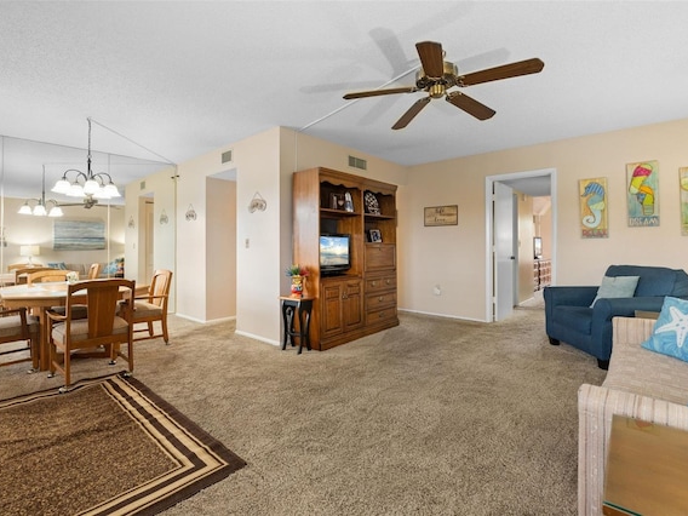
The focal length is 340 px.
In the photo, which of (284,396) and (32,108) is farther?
(32,108)

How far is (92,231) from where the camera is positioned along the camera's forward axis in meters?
5.03

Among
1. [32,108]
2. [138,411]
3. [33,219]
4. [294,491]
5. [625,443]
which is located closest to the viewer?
[625,443]

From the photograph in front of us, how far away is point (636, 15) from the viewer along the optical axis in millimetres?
2137

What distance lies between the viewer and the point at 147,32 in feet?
7.66

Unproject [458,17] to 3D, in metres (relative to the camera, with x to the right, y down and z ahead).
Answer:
(0.73, -1.54, 2.17)

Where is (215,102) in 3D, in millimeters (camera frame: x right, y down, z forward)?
(-1296, -1564, 3450)

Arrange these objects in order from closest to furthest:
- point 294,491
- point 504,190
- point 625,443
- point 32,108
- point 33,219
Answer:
point 625,443, point 294,491, point 32,108, point 33,219, point 504,190

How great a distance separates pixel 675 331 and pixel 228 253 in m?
5.27

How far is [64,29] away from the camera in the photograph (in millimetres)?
2298

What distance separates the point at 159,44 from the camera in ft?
8.11

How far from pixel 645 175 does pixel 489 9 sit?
11.2ft

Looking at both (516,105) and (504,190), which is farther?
(504,190)

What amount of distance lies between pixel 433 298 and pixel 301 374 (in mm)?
3418

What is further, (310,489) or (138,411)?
(138,411)

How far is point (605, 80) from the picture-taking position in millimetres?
2983

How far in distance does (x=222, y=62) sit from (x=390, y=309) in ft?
11.9

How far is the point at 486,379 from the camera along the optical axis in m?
2.97

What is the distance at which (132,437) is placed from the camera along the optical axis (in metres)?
2.12

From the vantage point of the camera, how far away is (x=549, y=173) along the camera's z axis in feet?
15.7

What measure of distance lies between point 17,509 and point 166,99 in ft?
10.7

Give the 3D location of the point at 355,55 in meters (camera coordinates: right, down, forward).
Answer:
(0.09, -1.54, 2.59)

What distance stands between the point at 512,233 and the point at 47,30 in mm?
7025
